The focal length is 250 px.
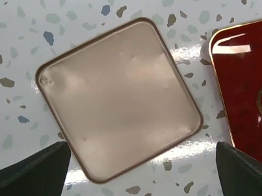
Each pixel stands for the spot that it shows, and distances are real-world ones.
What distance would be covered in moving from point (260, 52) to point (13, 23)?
0.359 meters

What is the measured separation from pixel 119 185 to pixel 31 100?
173 millimetres

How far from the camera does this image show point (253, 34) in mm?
365

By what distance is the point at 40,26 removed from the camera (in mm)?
368

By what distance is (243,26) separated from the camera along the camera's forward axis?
353 millimetres

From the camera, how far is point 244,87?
0.363m

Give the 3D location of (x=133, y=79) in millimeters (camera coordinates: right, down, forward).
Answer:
(4, -26, 364)

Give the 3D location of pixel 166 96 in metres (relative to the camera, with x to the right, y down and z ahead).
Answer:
(0.051, -0.001, 0.363)

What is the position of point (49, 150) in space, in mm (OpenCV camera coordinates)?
(-40, 26, 128)

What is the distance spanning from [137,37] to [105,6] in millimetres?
63

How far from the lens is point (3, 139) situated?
36.4cm

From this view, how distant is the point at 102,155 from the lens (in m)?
0.362

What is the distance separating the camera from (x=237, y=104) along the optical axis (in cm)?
36.3

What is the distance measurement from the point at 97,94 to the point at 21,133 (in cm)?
11.9

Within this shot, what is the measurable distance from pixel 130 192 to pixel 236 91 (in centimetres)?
21.4

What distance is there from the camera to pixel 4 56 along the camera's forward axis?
36.7cm

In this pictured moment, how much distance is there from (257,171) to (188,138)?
278 mm

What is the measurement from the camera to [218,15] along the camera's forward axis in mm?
369
